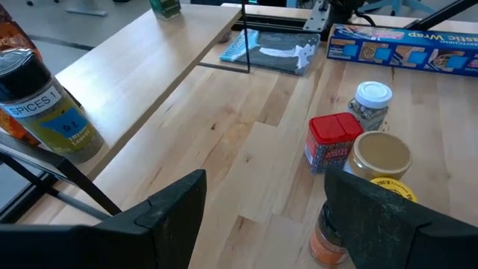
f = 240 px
the gold-lidded jar at (379, 159) lateral offset (centimeters) = right by 13.8
the black-lidded jar at (37, 101) depth (centimeters) = 18.8
tool tip to the white-topped jar at (367, 107) along axis (centimeters) = 23.0
side offset the black-lidded jar at (37, 101) (centimeters) = left by 17.0
TCP to the gold-lidded jar at (379, 159) along tool axis (centimeters) = 13.9
